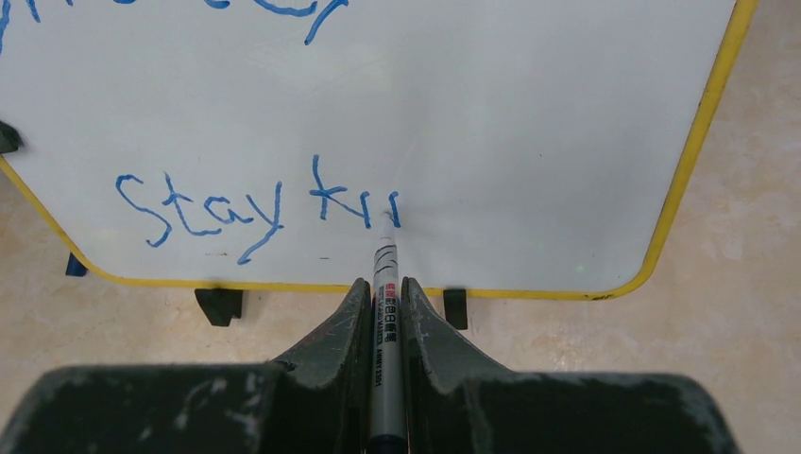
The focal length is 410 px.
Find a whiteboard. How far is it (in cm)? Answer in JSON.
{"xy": [490, 113], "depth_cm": 16.8}
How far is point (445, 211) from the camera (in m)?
0.204
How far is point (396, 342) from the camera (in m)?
0.099
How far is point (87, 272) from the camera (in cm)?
31.1
